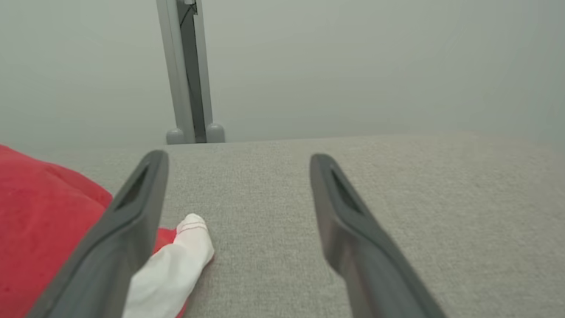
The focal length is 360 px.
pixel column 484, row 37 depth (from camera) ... 0.736 meters
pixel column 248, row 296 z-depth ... 0.227 meters
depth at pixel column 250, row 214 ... 0.296 meters
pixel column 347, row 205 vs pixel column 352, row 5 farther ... pixel column 352, row 5
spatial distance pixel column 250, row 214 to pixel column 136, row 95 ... 0.520 meters
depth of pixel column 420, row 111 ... 0.803 meters
